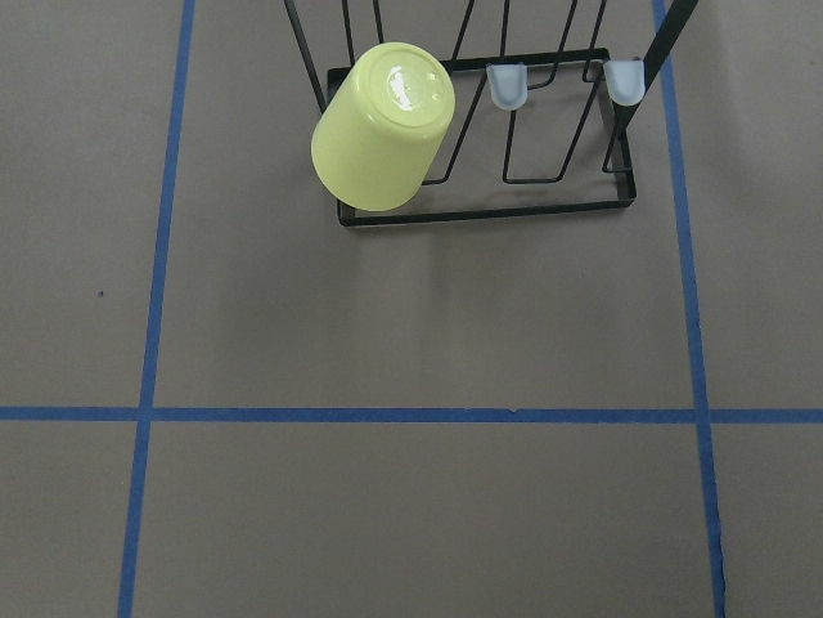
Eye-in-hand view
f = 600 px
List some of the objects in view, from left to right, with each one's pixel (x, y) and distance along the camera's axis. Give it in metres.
- yellow cup: [376, 142], 0.314 m
- black wire rack: [589, 62], 0.481 m

